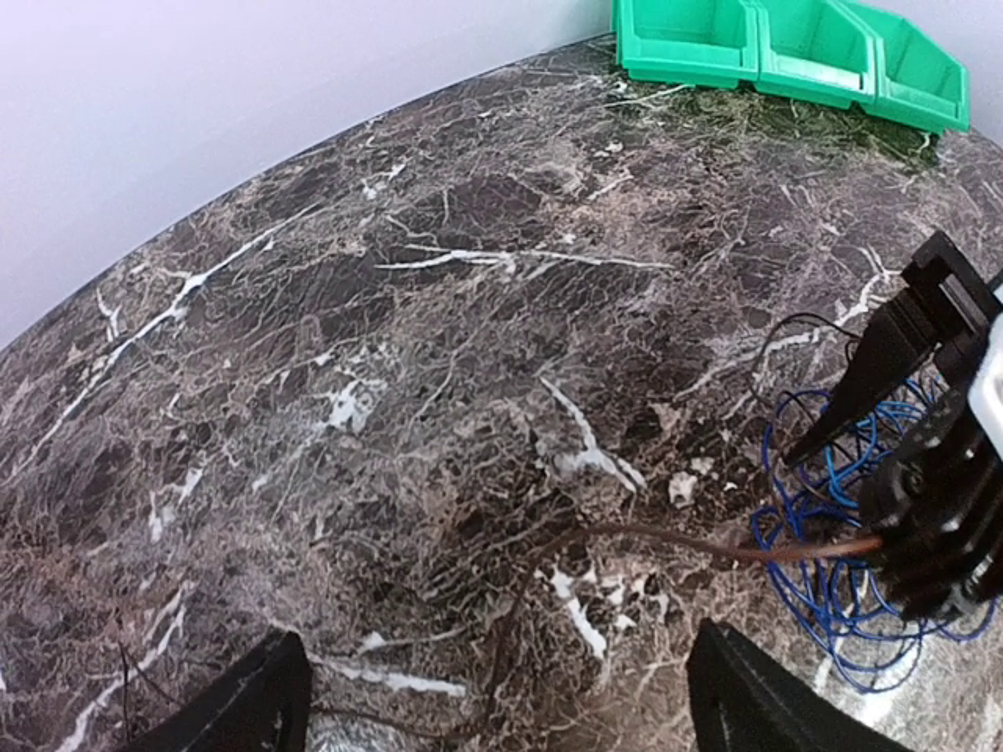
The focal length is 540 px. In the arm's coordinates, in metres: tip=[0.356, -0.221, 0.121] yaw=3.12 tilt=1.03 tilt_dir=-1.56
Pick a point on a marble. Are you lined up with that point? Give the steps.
Marble: pixel (461, 337)
Going straight down, the gripper lands at: (516, 684)
Error right in the picture: about -0.024 m
Error up in the picture: about 0.165 m
Picture right, in the arm's axes = (cos(yaw), sin(yaw)) = (cos(3.12), sin(3.12)) = (-1.000, 0.022)
Picture up, in the arm's axes = (-sin(yaw), cos(yaw)) = (-0.022, -1.000)
Move = error right * picture right + error up * picture up = -0.024 * (-1.000, 0.022) + 0.165 * (-0.022, -1.000) = (0.020, -0.166) m
Target = tip + move = (0.356, -0.221) + (0.020, -0.166) = (0.376, -0.387) m
Distance to move = sqrt(0.020^2 + (-0.166)^2) = 0.167 m
Lined up (within 0.02 m)? 0.167 >= 0.02, so no
